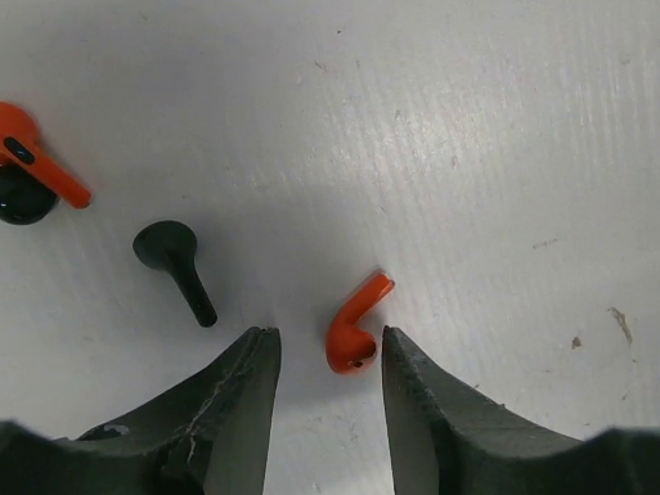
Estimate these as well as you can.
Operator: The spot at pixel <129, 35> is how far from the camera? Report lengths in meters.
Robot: Depth: 0.130 m.
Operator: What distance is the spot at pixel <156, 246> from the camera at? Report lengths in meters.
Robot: I'd estimate 0.133 m.
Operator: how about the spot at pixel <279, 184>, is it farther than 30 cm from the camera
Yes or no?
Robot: No
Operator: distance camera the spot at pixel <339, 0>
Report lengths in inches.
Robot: The depth is 5.3 in.
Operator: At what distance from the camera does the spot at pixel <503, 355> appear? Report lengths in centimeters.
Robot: Somewhere near 16.1 cm.
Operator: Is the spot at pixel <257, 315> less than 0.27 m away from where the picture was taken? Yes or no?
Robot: Yes
